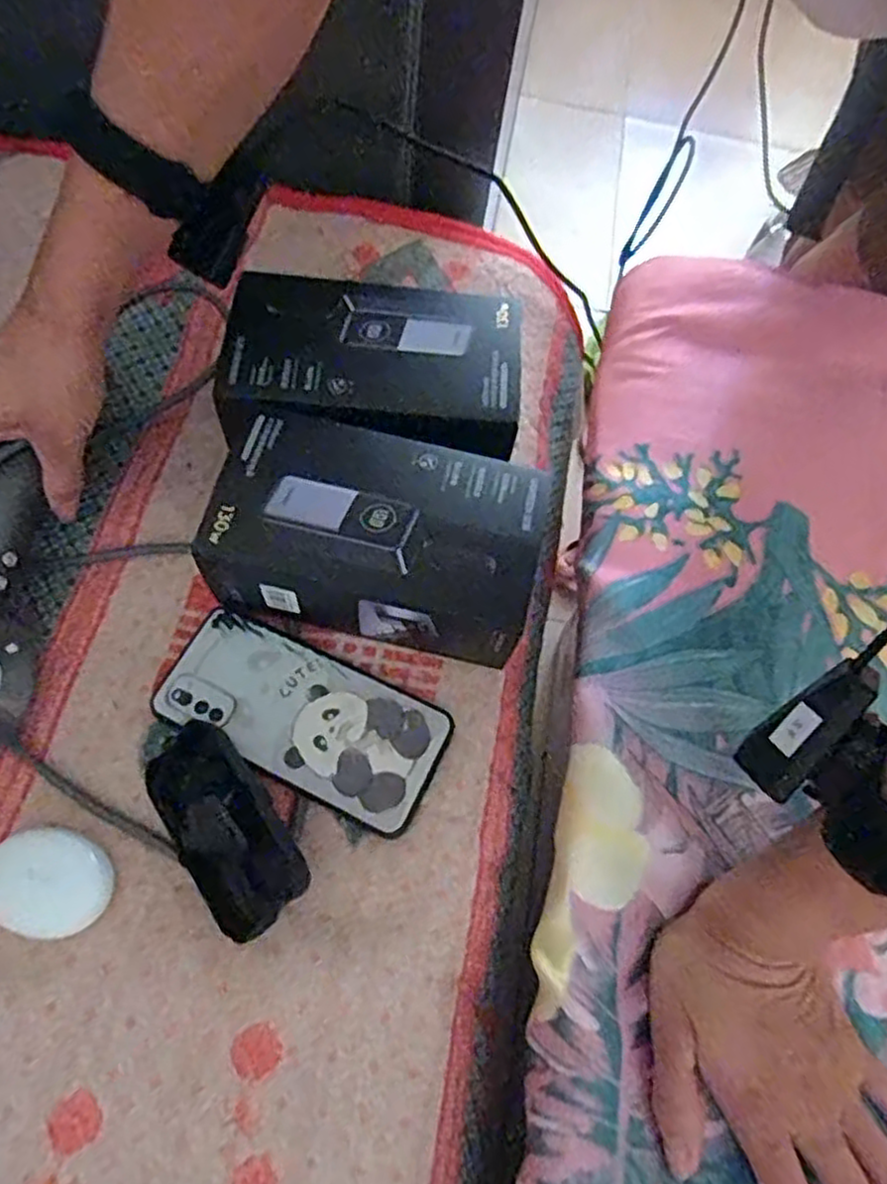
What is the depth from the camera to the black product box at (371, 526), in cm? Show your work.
Edges: (210, 496), (538, 571)
Physical size parallel to the image plane ≈ 19.6 cm
Apparent size = √((538 - 210)² + (571 - 496)²) = 336 px
Focal length ≈ 710 px
Depth = focal length × physical size / apparent size = 710 × 19.6 / 336 = 41.4 cm
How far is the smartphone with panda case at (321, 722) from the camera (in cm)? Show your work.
Edges: (182, 652), (430, 782)
Physical size parallel to the image plane ≈ 16.2 cm
Apparent size = √((430 - 182)² + (782 - 652)²) = 280 px
Depth = focal length × physical size / apparent size = 710 × 16.2 / 280 = 41.1 cm
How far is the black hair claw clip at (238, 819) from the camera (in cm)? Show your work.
Edges: (171, 737), (277, 919)
Physical size parallel to the image plane ≈ 11.0 cm
Apparent size = √((277 - 171)² + (919 - 737)²) = 211 px
Depth = focal length × physical size / apparent size = 710 × 11.0 / 211 = 37.0 cm
